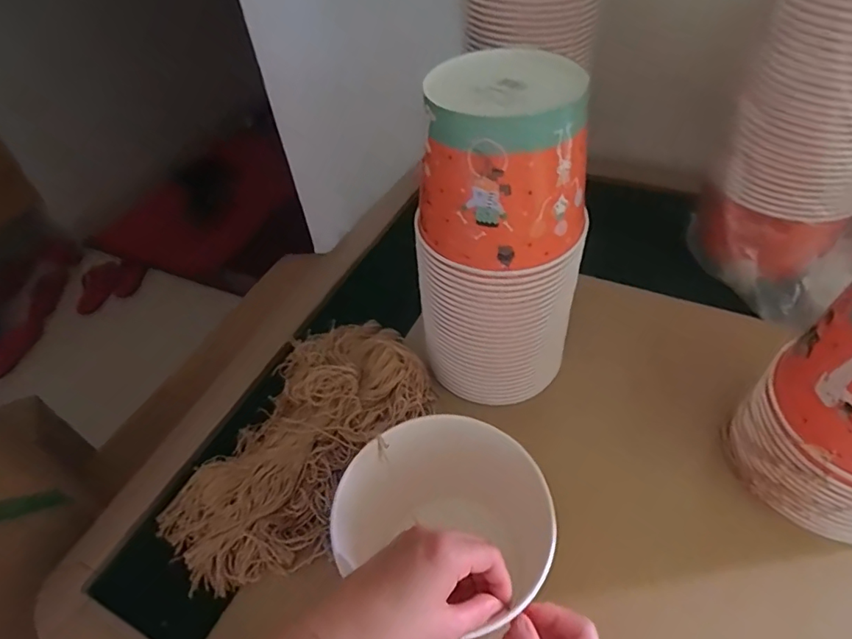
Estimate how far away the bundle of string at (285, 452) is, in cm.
55.5
